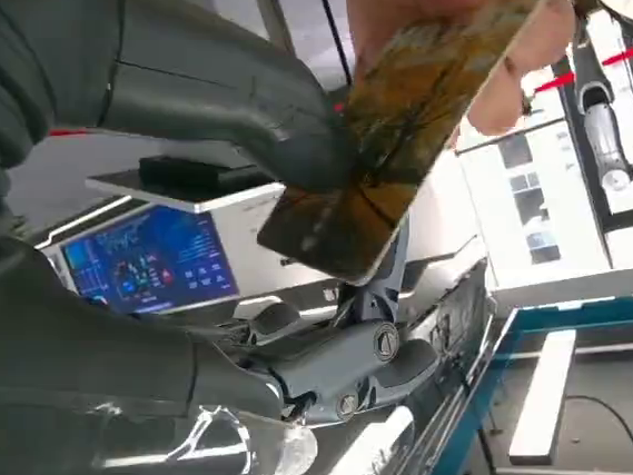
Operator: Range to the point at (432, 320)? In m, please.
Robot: It's roughly 2.779 metres from the lens.
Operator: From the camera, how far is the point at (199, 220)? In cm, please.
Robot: The point at (199, 220) sits about 680.4 centimetres away.
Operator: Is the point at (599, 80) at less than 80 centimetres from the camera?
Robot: no
